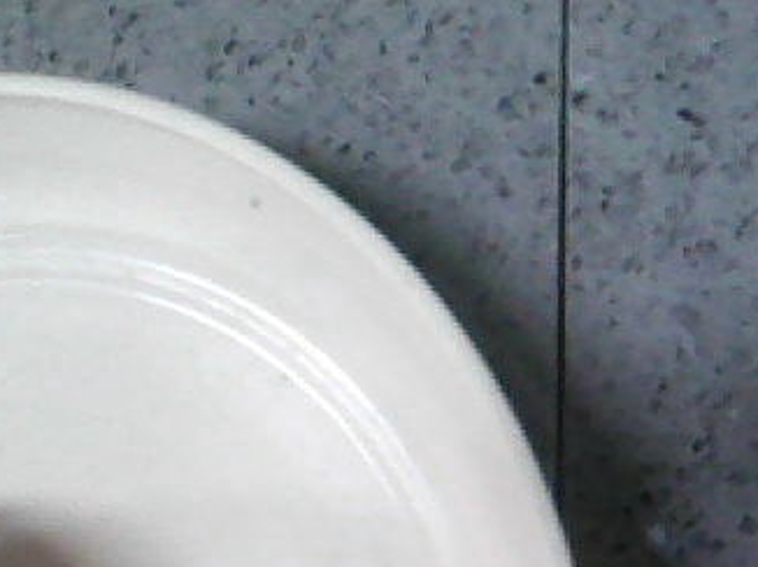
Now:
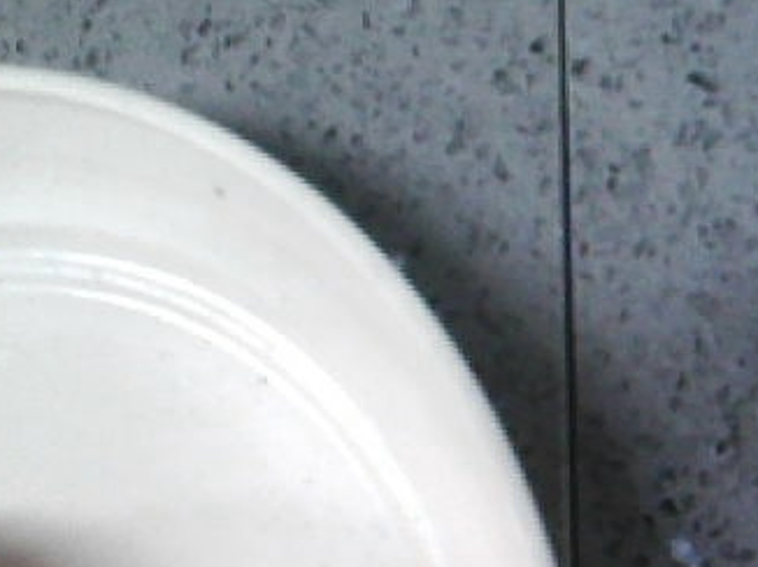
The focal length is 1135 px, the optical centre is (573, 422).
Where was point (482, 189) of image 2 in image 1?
[484, 205]
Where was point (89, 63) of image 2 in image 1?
[118, 75]
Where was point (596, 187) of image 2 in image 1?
[590, 207]
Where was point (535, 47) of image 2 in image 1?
[539, 79]
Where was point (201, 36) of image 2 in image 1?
[226, 54]
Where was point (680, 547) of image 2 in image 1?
[656, 536]
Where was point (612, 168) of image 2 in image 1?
[606, 191]
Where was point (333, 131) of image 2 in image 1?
[348, 146]
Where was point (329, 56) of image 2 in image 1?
[346, 79]
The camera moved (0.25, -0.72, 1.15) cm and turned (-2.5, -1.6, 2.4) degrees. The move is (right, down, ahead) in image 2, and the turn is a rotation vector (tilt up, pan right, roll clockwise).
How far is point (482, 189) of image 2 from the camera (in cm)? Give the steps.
Same point in image 1: (484, 205)
Lens distortion: small
Without the rotation = (484, 205) rotated by (2.5, 1.6, -2.4) degrees = (505, 157)
Shift in y = 157 − 189 = -32 px
Pixels from centre = 157 − 422 = -265 px
Depth = (focal length × move down − pixels from centre × move ahead) ÷ shift = (1135 × (-0.72) − (-265) × 1.15) ÷ (-32) = (-817.2 − (-304.75)) ÷ (-32) = -512.45 ÷ (-32) = 16.0 cm
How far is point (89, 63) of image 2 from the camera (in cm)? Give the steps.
Same point in image 1: (118, 75)
Lens distortion: small
Without the rotation = (118, 75) rotated by (2.5, 1.6, -2.4) degrees = (133, 43)
Shift in x = 133 − 89 = 44 px
Pixels from centre = 133 − 573 = -440 px
Depth = (focal length × move right − pixels from centre × move ahead) ÷ shift = (1135 × 0.25 − (-440) × 1.15) ÷ 44 = (283.75 − (-506)) ÷ 44 = 789.75 ÷ 44 = 17.9 cm
